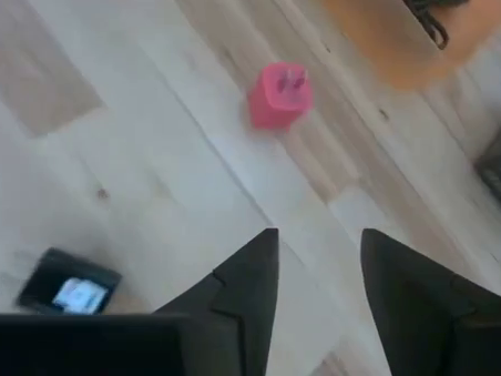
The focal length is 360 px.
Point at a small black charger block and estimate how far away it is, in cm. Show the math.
Location: (70, 287)
Opposite edges: (32, 275), (106, 303)
Size in the image = √((106 − 32)² + (303 − 275)²) = 79 px
Actual size ≈ 3.8 cm
Distance = focal length × actual size ÷ size in the image = 360 × 3.8 ÷ 79 = 17.3 cm
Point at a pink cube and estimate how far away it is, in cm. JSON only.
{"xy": [282, 94], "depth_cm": 24.4}
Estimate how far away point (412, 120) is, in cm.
33.4
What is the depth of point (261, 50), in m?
0.292
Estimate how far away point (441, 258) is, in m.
0.311
